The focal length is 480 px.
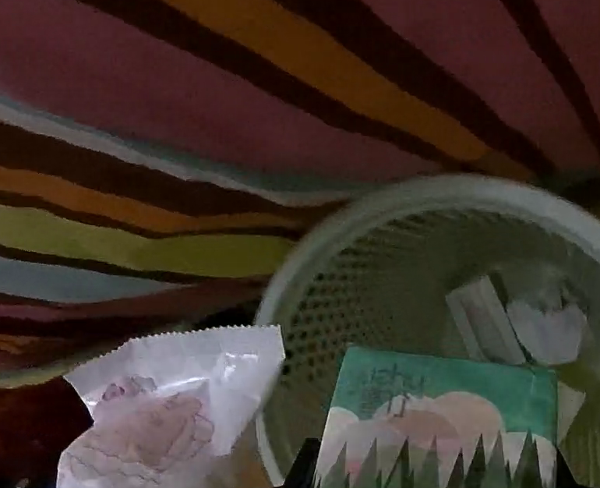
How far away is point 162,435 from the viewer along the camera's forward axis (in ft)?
0.504

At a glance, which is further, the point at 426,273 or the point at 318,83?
the point at 426,273

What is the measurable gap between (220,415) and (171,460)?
23 millimetres

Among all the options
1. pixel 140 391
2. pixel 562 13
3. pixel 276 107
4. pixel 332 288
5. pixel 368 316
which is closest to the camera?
pixel 562 13

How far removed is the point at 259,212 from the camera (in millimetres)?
209

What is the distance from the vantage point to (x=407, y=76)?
0.129 metres

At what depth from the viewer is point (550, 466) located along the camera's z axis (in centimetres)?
8.3

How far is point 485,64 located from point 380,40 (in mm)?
35

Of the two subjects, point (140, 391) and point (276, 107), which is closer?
point (276, 107)

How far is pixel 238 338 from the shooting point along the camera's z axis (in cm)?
17.1

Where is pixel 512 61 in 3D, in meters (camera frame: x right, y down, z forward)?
(0.058, -0.056, 0.124)

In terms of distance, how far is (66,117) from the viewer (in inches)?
4.58

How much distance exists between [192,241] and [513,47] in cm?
15.6

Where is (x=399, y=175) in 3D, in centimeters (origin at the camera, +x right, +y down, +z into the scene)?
(4.1, -3.0, 19.9)

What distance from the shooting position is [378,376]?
108 millimetres

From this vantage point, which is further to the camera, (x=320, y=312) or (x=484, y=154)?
(x=320, y=312)

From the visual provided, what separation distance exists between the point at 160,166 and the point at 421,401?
10.8 cm

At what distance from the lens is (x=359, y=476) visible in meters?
0.093

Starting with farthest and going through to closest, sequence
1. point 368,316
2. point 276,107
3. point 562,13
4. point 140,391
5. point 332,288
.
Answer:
1. point 368,316
2. point 332,288
3. point 140,391
4. point 276,107
5. point 562,13

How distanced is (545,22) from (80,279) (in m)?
0.216

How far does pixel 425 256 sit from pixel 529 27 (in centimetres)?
21.3

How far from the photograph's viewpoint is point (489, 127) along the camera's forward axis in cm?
16.4

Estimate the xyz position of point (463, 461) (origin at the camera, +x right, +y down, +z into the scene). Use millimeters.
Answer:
(33, 46, 89)
